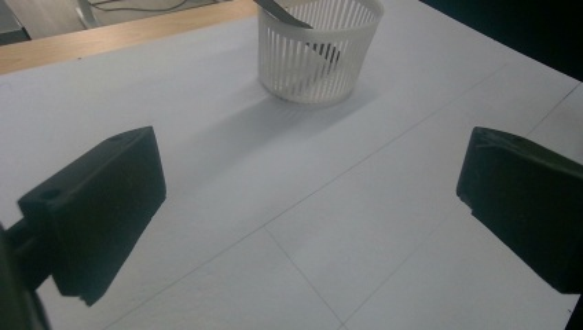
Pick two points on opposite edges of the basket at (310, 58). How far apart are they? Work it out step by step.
Actual span ~ 11.4 cm
Edge pixels: (259, 51), (366, 51)
Span in pixels = 366 - 259 = 107 px
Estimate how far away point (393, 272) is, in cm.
23.3
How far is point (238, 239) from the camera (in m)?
0.233
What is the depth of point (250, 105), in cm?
33.4
